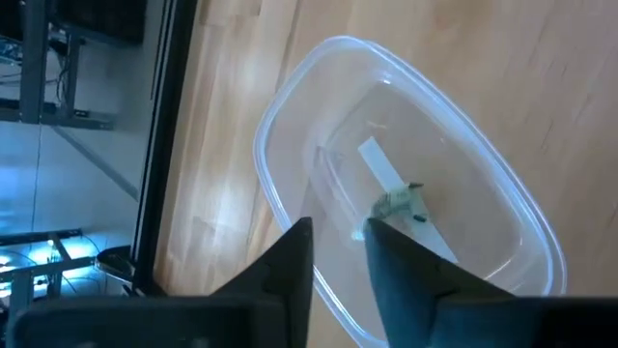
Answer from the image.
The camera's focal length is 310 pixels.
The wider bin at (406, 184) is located 7.4cm from the end effector's fingertips.
